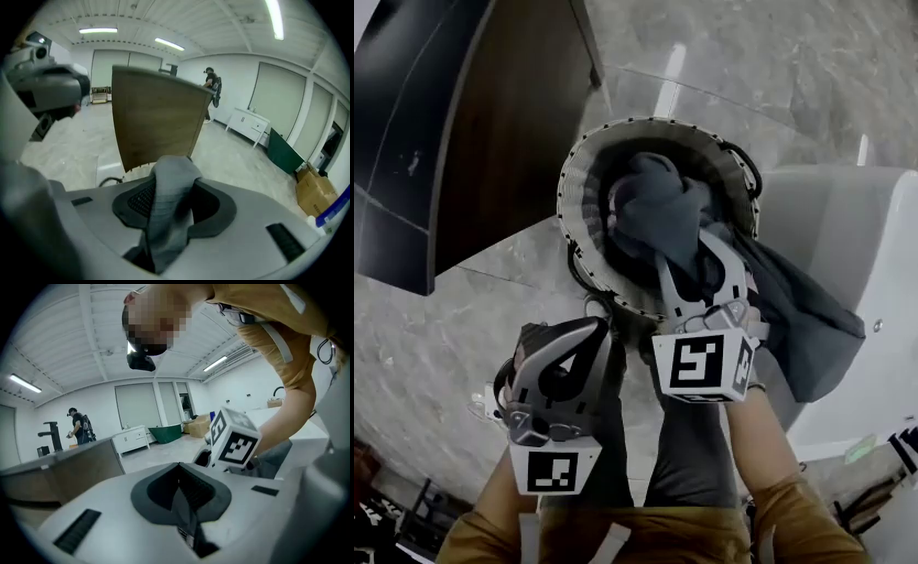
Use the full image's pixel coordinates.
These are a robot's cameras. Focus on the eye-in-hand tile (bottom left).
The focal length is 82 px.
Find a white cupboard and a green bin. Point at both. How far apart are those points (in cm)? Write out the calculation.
White cupboard: at (130, 439), depth ~ 237.2 cm
Green bin: at (166, 433), depth ~ 276.6 cm
Offset in the image plane ~ 108.3 cm
Depth offset = 276.6 - 237.2 = 39.4 cm
Straight-line distance = sqrt(offset in the image plane**2 + depth offset**2) = sqrt(108.3**2 + 39.4**2) = 115.2 cm
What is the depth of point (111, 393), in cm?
257.0
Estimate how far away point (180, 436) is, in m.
3.252
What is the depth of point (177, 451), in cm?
192.3
